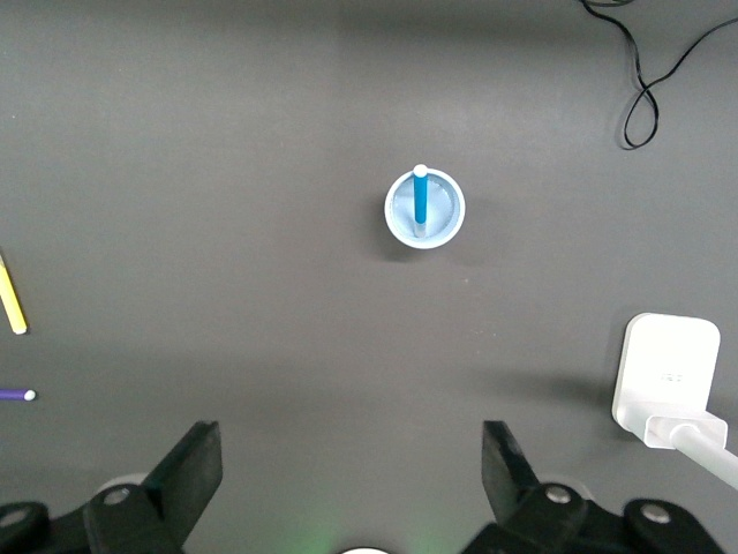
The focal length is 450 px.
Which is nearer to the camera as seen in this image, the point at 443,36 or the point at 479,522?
the point at 443,36

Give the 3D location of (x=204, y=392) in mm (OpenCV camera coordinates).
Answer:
(-246, 168, 653)

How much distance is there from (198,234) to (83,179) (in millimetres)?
180

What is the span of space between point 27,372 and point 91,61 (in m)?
0.46

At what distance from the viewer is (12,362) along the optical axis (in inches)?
26.12

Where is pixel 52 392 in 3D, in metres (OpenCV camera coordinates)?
(-0.483, 0.173, 0.667)

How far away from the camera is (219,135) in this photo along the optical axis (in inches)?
23.61

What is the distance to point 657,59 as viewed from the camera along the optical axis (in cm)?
55.6

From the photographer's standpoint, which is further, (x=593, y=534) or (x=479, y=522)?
(x=479, y=522)

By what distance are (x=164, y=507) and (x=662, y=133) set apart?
0.67 meters

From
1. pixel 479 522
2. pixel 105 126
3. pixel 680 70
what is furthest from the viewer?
pixel 479 522

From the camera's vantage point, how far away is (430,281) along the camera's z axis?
2.009 feet

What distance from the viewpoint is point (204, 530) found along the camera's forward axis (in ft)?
2.25

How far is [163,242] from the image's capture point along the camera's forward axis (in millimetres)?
625

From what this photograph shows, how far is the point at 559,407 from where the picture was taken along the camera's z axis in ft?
2.06

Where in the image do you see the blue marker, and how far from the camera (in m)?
(420, 200), 0.518 m

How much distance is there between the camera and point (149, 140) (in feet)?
1.99

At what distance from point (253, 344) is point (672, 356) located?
0.58m
